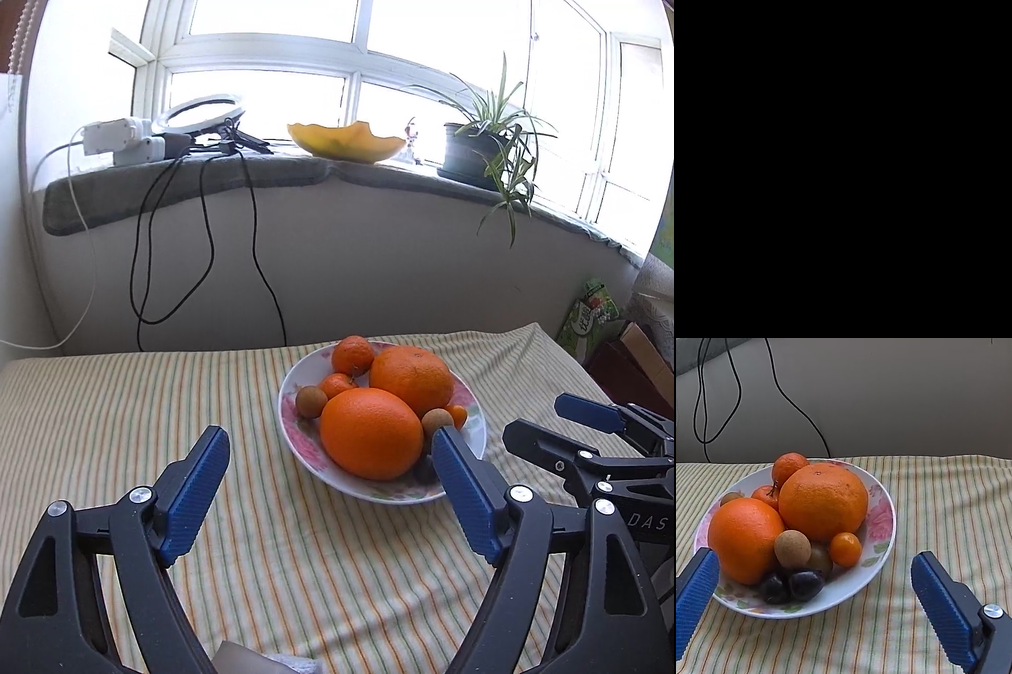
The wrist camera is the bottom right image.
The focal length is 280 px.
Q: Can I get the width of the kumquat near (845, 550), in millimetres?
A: 24
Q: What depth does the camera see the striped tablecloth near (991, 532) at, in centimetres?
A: 21.0
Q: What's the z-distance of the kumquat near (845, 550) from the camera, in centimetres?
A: 19.2
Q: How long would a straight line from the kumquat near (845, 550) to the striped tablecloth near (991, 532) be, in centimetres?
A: 14.0
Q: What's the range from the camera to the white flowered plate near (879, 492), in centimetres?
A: 24.0
